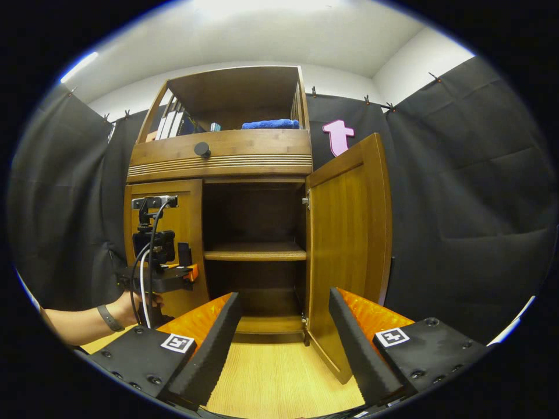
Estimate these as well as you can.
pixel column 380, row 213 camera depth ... 6 cm
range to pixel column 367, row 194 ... 7 cm
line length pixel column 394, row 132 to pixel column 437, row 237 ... 33 cm
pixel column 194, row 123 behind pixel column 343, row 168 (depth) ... 12 cm
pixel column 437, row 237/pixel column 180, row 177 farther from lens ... pixel column 437, row 237
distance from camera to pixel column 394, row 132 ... 40 cm
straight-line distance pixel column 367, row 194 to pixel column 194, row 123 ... 25 cm
